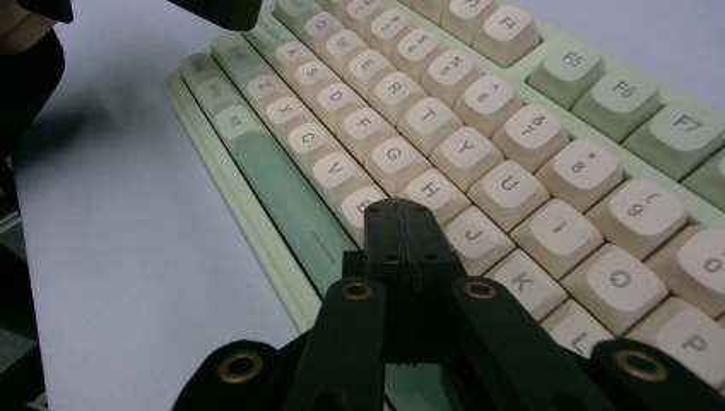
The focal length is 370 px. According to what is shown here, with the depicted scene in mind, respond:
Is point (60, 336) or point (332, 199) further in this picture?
point (60, 336)

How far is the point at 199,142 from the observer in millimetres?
160

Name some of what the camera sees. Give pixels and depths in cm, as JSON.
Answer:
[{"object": "keys", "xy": [513, 110], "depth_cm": 12.2}, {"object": "space bar", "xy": [286, 194], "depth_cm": 13.1}]

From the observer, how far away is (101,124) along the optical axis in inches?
8.41

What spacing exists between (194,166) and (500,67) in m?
0.145

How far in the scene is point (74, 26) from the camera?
0.276 metres

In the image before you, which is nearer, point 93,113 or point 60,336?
point 60,336

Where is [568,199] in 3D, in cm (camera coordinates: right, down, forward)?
(6.0, -0.2, 10.8)

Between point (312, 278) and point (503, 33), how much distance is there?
0.111 metres

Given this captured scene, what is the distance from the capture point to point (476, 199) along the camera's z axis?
11.7cm

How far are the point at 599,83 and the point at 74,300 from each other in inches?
8.55

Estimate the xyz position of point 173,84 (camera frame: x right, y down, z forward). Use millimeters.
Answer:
(-92, -59, 181)

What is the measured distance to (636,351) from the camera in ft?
0.177

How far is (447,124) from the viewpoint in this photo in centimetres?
12.8

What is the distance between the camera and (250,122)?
15.1 centimetres

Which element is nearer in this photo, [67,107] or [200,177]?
[200,177]

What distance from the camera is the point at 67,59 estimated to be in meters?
0.255

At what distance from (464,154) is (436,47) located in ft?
0.162
